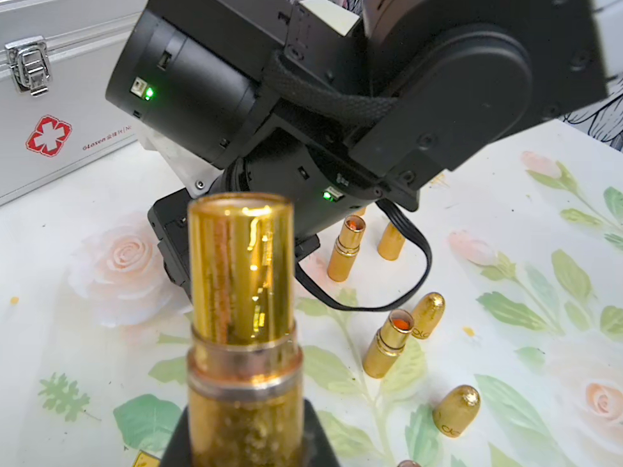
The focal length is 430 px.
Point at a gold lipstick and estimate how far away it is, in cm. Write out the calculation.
Position in the image: (245, 358)
Edges: (189, 387), (301, 385)
Size in the image = √((301 − 189)² + (387 − 385)²) = 112 px
Physical size ≈ 1.8 cm
Distance = focal length × physical size / size in the image = 430 × 1.8 / 112 = 6.9 cm
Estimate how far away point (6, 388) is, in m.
0.281
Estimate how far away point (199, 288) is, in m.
0.067
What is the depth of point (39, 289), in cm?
33.4
